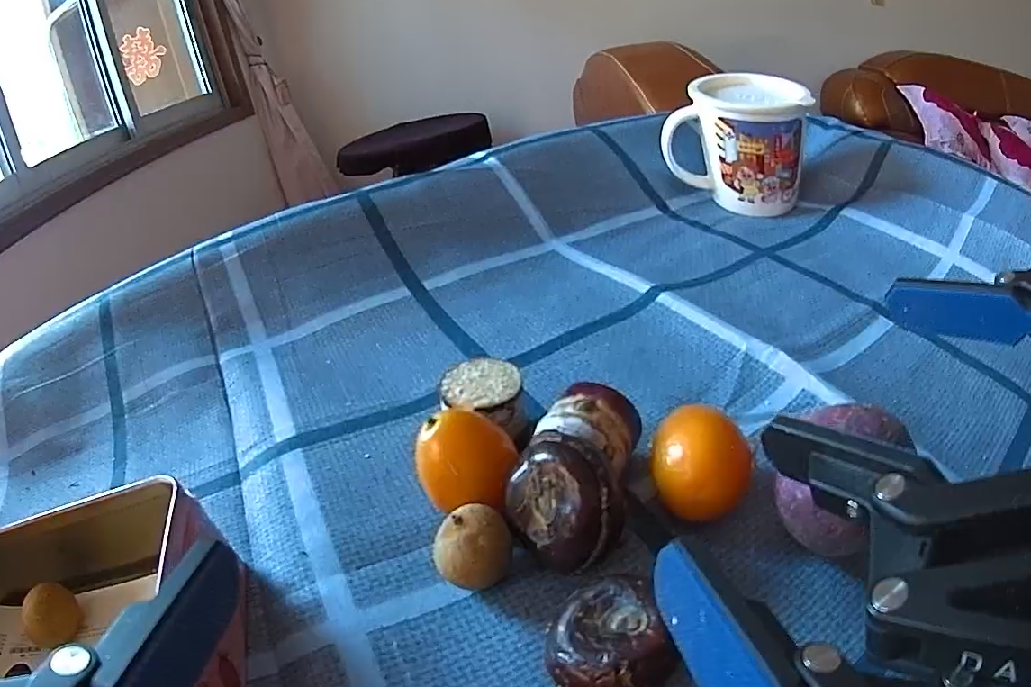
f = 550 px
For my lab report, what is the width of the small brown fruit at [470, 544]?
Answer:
approximately 25 millimetres
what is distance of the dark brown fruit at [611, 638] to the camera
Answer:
approximately 123 millimetres
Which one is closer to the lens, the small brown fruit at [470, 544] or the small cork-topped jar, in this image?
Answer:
the small brown fruit
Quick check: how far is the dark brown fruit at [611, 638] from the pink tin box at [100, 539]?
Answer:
approximately 190 millimetres
